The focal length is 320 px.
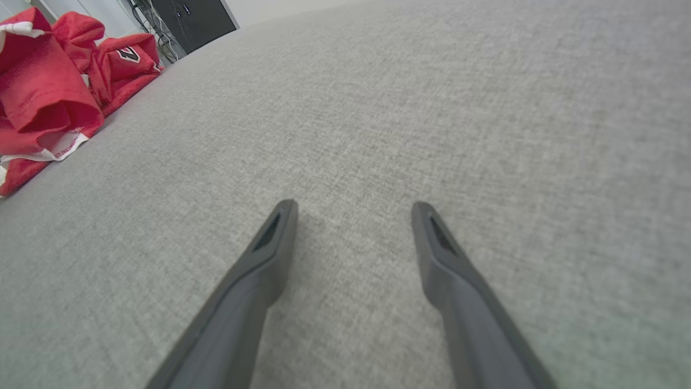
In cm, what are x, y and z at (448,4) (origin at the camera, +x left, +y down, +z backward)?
(-6.3, -11.8, -19.0)

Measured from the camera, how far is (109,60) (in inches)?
12.88

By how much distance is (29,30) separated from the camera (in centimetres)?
25.5

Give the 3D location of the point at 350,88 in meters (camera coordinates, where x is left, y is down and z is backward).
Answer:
(-0.002, -0.053, -0.157)

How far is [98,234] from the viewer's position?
0.155 metres

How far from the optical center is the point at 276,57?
23.2cm

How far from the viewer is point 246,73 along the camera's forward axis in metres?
0.231

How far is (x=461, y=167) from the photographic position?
0.324 ft

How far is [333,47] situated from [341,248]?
15.6 cm

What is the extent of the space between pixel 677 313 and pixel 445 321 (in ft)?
0.146

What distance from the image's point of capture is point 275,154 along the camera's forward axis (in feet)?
0.467

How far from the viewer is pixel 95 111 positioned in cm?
27.2

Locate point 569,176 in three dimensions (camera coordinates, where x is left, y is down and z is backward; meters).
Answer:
(-0.061, -0.005, -0.083)

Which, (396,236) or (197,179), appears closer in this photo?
(396,236)

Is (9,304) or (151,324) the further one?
(9,304)

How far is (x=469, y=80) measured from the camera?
4.94 inches

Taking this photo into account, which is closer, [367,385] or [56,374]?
[367,385]

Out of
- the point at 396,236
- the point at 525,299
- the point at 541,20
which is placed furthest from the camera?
the point at 541,20

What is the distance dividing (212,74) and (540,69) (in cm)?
24.0

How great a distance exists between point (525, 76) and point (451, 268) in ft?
0.284

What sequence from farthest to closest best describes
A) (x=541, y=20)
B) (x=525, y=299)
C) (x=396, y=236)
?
(x=541, y=20) → (x=396, y=236) → (x=525, y=299)

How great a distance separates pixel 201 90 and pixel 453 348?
24.8cm
